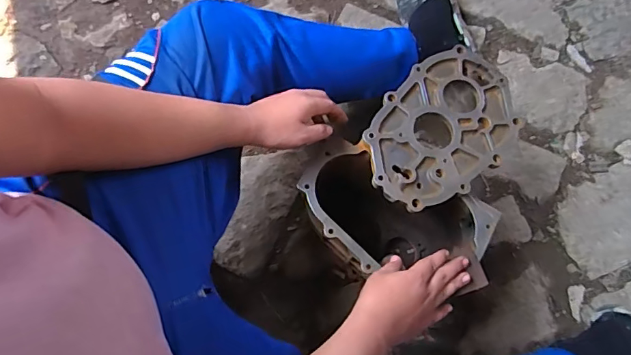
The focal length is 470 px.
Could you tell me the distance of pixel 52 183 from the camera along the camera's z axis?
488 mm

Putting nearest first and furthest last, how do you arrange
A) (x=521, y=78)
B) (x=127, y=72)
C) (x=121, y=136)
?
1. (x=121, y=136)
2. (x=127, y=72)
3. (x=521, y=78)

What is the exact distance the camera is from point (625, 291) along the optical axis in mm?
863

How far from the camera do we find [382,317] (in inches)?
21.35

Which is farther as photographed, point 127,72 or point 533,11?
point 533,11

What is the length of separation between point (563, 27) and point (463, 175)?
585 millimetres

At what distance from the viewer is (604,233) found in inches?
35.25

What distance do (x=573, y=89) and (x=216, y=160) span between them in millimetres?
788

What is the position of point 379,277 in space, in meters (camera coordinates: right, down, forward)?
(0.080, 0.126, 0.590)

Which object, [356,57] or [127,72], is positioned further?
[356,57]

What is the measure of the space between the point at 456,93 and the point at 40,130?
2.623 ft

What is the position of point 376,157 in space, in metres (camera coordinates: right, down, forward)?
(0.089, -0.029, 0.685)

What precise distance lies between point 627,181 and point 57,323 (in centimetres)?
101.5

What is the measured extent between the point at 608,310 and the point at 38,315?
2.925 feet

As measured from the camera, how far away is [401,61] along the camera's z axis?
0.797 meters

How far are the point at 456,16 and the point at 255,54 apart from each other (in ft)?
1.643

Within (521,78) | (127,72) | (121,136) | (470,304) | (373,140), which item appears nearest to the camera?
(121,136)

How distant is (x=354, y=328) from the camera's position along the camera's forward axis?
0.533 meters

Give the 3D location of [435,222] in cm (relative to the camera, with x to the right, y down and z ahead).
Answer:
(22.5, 8.4, 87.8)

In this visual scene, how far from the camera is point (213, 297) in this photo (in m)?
0.542

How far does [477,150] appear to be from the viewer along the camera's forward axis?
0.701m

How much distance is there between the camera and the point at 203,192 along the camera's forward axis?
0.584 m

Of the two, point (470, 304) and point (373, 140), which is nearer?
point (373, 140)
